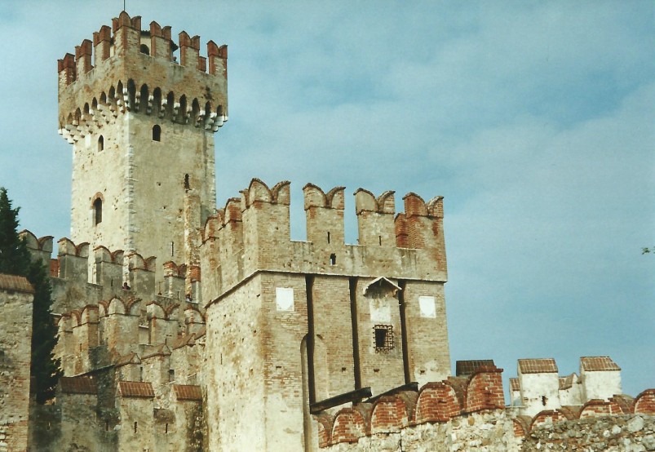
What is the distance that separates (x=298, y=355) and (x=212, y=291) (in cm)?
367

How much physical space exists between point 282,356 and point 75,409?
514 centimetres

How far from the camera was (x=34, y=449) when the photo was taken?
22641mm

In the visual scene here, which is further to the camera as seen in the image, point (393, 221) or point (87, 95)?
point (87, 95)

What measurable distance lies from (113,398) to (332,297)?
28.6 ft

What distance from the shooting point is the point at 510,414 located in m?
15.8

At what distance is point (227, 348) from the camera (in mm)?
23750

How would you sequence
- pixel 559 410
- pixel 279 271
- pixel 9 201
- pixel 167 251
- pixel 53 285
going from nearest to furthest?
pixel 559 410 < pixel 279 271 < pixel 9 201 < pixel 53 285 < pixel 167 251

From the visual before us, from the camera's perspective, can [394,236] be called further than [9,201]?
No

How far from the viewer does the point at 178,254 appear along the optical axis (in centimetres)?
4438

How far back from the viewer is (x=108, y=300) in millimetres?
33625

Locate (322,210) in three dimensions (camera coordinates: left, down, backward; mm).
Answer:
(109, -354, -23391)

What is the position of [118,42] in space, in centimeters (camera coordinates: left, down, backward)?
(905, -797, -4556)

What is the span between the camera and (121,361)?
2878 cm

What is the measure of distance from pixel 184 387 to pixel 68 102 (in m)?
26.3

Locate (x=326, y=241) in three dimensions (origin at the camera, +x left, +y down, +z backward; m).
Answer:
(0.02, 0.35, -23.17)

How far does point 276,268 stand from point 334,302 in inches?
60.6

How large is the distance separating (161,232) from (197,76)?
309 inches

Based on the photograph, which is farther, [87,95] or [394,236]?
[87,95]

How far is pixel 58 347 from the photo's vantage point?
3191 centimetres

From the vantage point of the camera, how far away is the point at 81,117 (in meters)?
47.2

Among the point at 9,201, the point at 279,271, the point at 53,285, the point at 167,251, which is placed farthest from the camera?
the point at 167,251

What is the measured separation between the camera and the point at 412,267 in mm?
23891
